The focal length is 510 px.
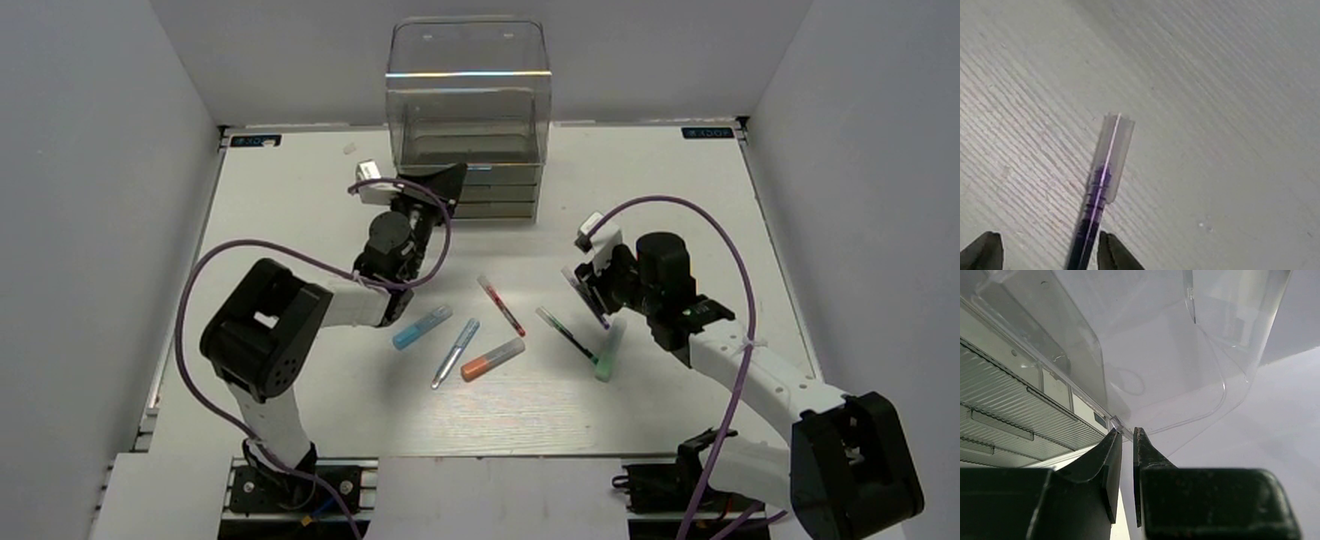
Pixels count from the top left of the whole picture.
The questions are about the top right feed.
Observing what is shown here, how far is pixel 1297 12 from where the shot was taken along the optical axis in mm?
313

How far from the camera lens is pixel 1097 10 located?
27.5cm

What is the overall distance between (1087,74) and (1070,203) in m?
0.068

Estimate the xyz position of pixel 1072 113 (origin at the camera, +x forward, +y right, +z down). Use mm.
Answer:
(258, -34, -11)

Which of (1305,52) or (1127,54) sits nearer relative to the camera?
(1127,54)

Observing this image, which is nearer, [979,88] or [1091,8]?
[979,88]

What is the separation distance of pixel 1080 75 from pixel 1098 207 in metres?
0.070

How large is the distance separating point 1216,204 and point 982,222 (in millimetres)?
120

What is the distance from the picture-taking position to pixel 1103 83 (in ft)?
0.875

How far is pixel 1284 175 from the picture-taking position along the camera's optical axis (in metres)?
0.286

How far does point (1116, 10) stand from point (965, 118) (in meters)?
0.099

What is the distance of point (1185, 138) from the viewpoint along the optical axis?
0.896 ft

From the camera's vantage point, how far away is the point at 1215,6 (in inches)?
11.71

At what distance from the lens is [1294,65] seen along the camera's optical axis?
0.998ft

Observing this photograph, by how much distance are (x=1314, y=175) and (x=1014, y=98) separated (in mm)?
168

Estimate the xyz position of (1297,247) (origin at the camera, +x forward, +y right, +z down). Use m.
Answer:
(0.278, 0.083, 0.060)

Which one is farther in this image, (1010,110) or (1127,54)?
(1127,54)

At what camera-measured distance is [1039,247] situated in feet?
0.775

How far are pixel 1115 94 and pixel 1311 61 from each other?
119mm

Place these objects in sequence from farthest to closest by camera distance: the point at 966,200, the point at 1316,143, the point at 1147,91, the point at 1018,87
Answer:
1. the point at 1316,143
2. the point at 1147,91
3. the point at 1018,87
4. the point at 966,200

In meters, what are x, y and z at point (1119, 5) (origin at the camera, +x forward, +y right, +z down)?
(0.280, -0.012, -0.069)

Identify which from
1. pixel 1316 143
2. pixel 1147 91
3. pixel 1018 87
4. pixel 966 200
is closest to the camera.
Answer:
pixel 966 200

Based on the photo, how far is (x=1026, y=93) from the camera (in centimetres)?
25.3
